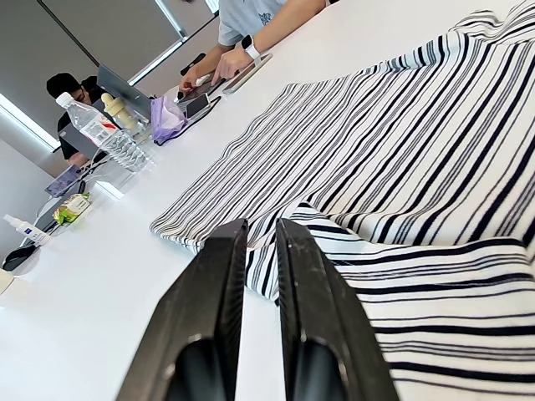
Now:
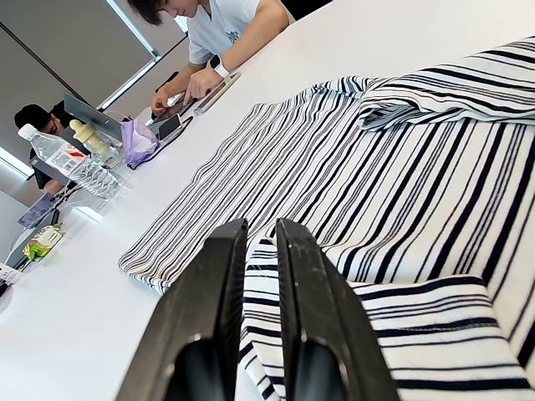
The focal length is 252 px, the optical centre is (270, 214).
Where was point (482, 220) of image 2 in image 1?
[525, 193]
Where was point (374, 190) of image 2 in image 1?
[414, 164]
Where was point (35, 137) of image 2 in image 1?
[71, 106]
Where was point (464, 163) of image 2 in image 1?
[511, 139]
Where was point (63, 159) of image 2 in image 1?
[96, 129]
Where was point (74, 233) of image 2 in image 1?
[100, 203]
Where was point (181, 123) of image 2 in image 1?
[209, 102]
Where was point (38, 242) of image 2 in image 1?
[67, 208]
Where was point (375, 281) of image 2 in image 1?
[414, 243]
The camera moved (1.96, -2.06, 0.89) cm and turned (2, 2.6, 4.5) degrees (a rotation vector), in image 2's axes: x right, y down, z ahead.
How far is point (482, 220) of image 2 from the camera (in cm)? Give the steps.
In image 1: (525, 193)
Lens distortion: small
With the camera's turn undone = (525, 193) rotated by (-2, -2.6, -4.5) degrees = (500, 184)
Shift in y = 184 - 220 = -36 px
Pixels from centre = 184 - 214 = -30 px
Depth = (focal length * move down - pixels from centre * move ahead) / shift = (252 * (-2.06) - (-30) * 0.89) / (-36) = (-519.12 - (-26.7)) / (-36) = -492.42 / (-36) = 13.7 cm
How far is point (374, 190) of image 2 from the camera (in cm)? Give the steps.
In image 1: (414, 164)
Lens distortion: small
With the camera's turn undone = (414, 164) rotated by (-2, -2.6, -4.5) degrees = (394, 164)
Shift in y = 164 - 190 = -26 px
Pixels from centre = 164 - 214 = -50 px
Depth = (focal length * move down - pixels from centre * move ahead) / shift = (252 * (-2.06) - (-50) * 0.89) / (-26) = (-519.12 - (-44.5)) / (-26) = -474.62 / (-26) = 18.3 cm
